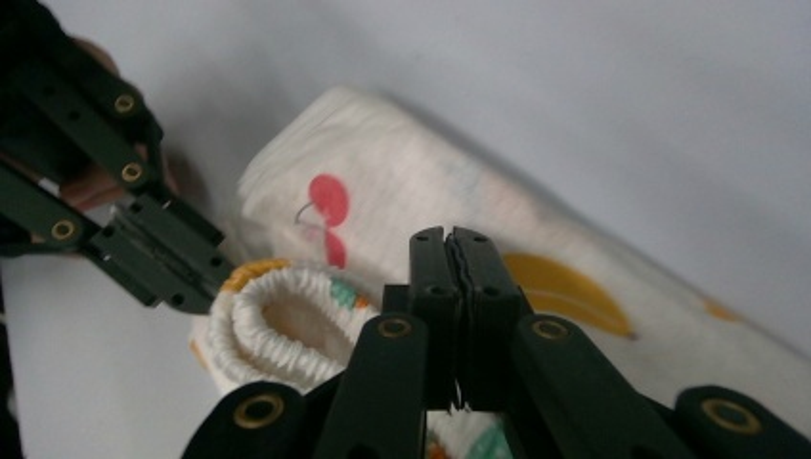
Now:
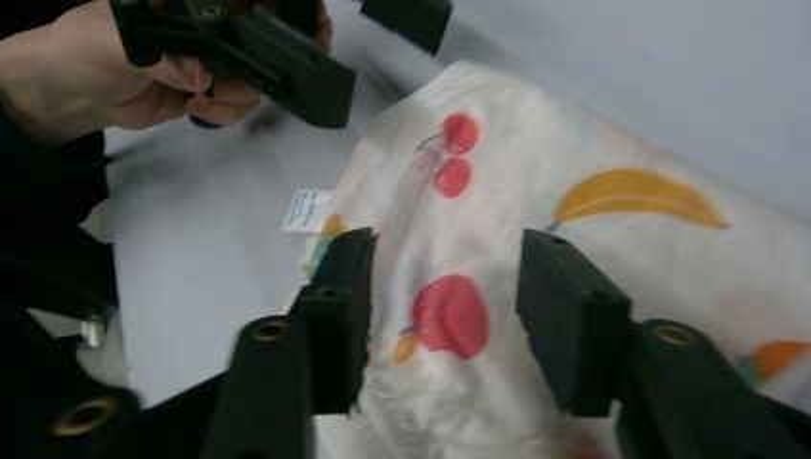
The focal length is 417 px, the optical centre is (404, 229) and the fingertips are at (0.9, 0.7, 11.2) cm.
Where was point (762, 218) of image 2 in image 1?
[679, 329]
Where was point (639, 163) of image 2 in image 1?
[538, 246]
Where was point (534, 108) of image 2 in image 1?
[414, 164]
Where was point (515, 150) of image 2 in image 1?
[396, 221]
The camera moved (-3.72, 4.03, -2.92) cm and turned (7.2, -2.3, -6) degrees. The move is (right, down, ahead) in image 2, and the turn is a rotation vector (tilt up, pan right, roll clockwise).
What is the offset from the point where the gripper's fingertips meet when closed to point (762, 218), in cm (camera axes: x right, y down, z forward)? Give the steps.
In image 1: (679, 329)
Lens distortion: small
Without the rotation = (679, 329) rotated by (-7.2, 2.3, 6) degrees = (701, 422)
Parallax in y = 422 − 218 = 204 px
Pixels from centre = 422 − 229 = 193 px
Depth = (focal length × move down − pixels from centre × move ahead) / parallax = (417 × 4.03 − 193 × (-2.92)) / 204 = (1680.51 − (-563.56)) / 204 = 2244.07 / 204 = 11.0 cm
Right of the camera = (x − centre x) × depth / focal length = (762 − 404) × 11.0 / 417 = 9.4 cm
Down from the camera = (y − centre y) × depth / focal length = (218 − 229) × 11.0 / 417 = -0.3 cm
Offset = (right, down, depth) − fingertips = (9.4, -0.3, 11.0) − (0.9, 0.7, 11.2) = (8.5, -1.0, -0.2) cm
Between the fingers? no
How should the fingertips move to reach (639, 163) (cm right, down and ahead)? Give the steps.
In image 1: (538, 246)
Lens distortion: small
Without the rotation = (538, 246) rotated by (-7.2, 2.3, 6) degrees = (554, 315)
Parallax in y = 315 − 163 = 152 px
Pixels from centre = 315 − 229 = 86 px
Depth = (focal length × move down − pixels from centre × move ahead) / parallax = (417 × 4.03 − 86 × (-2.92)) / 152 = (1680.51 − (-251.12)) / 152 = 1931.63 / 152 = 12.7 cm
Right of the camera = (x − centre x) × depth / focal length = (639 − 404) × 12.7 / 417 = 7.2 cm
Down from the camera = (y − centre y) × depth / focal length = (163 − 229) × 12.7 / 417 = -2.0 cm
Offset = (right, down, depth) − fingertips = (7.2, -2.0, 12.7) − (0.9, 0.7, 11.2) = (6.3, -2.7, 1.5) cm
Between the fingers? no
